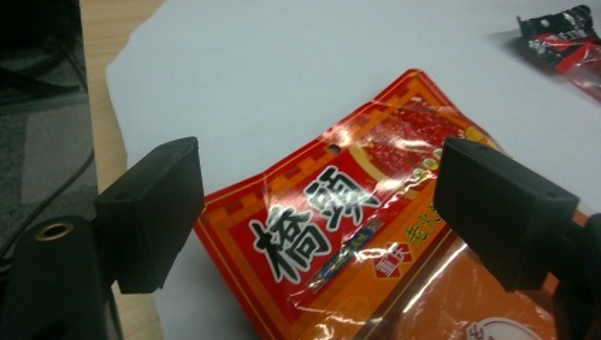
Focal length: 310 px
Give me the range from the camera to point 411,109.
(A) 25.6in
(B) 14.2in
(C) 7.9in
C
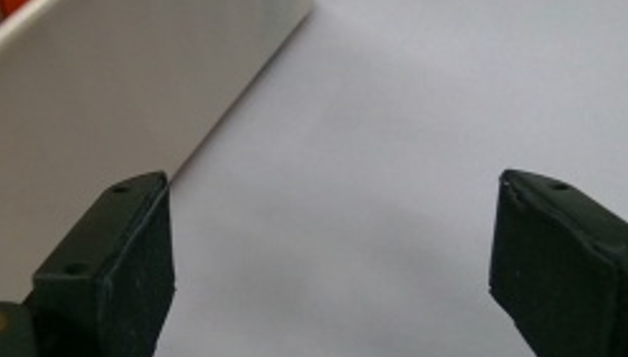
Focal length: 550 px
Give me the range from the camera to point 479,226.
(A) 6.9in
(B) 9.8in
A
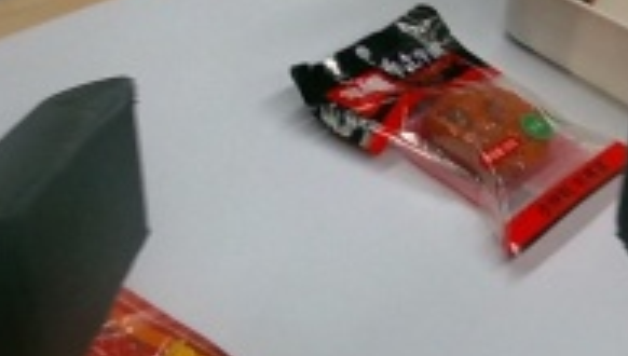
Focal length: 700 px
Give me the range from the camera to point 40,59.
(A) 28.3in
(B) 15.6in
B
